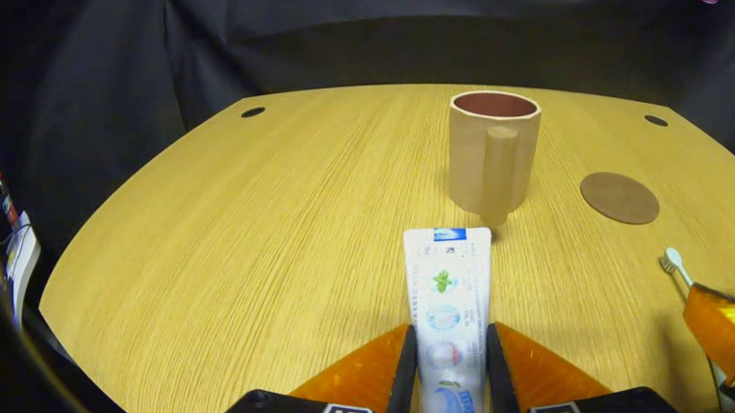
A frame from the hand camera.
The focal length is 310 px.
<question>Looking at this photo, what's the depth of the surface at (610, 345)? I need it in inches.</question>
<answer>approximately 5.0in</answer>
<question>what is distance between the surface at (234, 335) and the surface at (503, 260)
I need it in inches.</question>
<answer>approximately 7.9in</answer>
<question>Is the cup or the surface at (445, 8) the nearer one?</question>
<answer>the cup</answer>
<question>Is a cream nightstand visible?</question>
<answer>no</answer>
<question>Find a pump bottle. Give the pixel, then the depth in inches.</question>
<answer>not in frame</answer>
